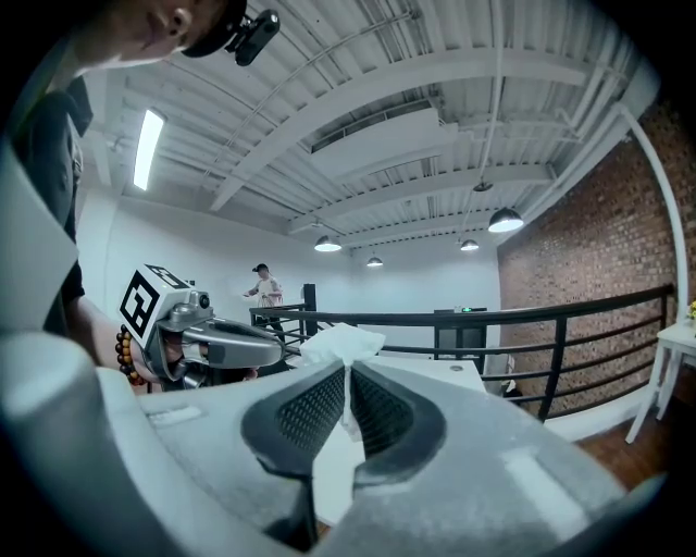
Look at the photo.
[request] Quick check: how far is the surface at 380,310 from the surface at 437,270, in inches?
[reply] 105.5 in
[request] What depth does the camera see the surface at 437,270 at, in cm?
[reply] 549.0 cm
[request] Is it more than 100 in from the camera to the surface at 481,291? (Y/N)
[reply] Y
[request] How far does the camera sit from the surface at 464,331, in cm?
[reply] 532.1 cm
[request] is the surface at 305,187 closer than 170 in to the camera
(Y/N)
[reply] Y
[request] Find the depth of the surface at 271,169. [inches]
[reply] 82.5 in
